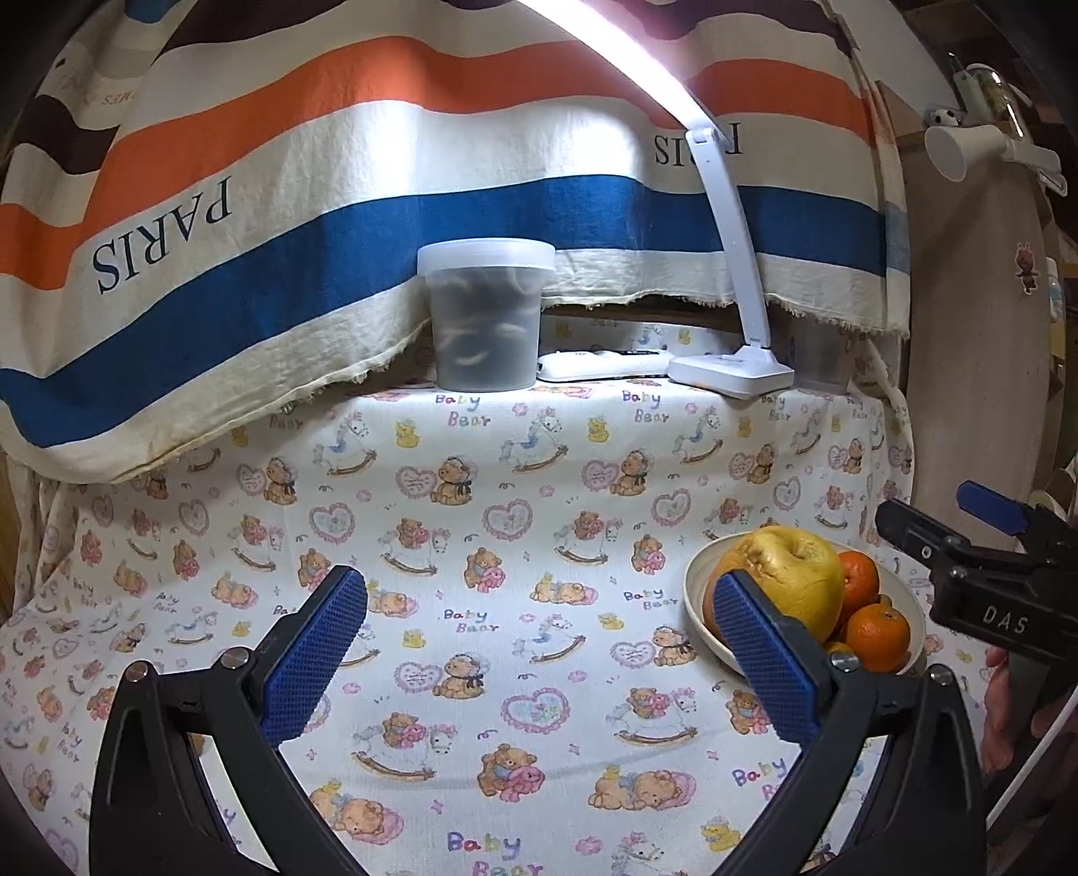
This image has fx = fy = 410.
The lidded translucent tub measures 0.080 m across.
Of the lidded translucent tub and the white remote, the one sitting further away is the white remote.
The picture puts the white desk lamp at a depth of 0.302 m.
